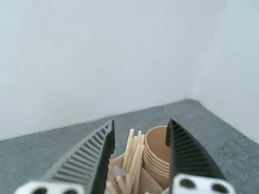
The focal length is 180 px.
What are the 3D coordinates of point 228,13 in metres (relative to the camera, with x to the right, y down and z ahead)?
(0.323, -0.271, 0.591)

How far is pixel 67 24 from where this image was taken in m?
0.392

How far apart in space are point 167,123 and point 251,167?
26.2 cm

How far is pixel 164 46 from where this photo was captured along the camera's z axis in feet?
1.881

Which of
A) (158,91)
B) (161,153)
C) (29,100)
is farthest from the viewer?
(158,91)

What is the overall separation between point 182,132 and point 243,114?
0.621m

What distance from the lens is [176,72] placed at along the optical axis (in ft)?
2.202

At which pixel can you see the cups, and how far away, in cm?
(155,149), 29.9 cm

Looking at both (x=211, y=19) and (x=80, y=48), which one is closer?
(x=80, y=48)

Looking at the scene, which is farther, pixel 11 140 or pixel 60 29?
pixel 11 140

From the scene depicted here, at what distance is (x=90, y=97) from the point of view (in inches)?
20.37

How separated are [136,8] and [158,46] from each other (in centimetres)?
13.7

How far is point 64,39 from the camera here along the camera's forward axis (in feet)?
1.322

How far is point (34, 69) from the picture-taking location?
39.8 cm

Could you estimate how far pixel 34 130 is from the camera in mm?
472

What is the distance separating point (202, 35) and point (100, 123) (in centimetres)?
46.3

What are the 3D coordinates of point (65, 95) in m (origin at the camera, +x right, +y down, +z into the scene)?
(-0.163, -0.005, 0.470)

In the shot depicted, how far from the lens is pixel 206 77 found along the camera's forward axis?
0.718m
